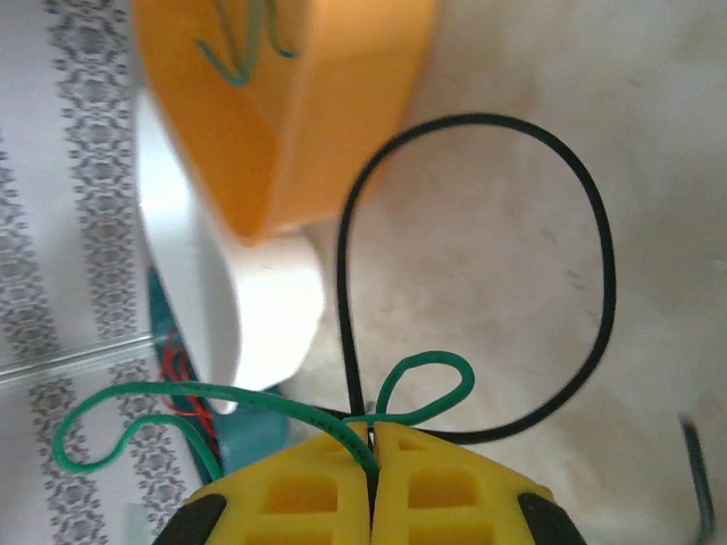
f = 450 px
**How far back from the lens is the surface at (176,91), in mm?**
307 mm.

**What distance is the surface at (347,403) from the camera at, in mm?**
305 mm.

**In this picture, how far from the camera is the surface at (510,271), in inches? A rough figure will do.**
7 in.

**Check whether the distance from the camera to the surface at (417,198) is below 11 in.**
Yes.

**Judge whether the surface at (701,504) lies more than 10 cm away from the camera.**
Yes.

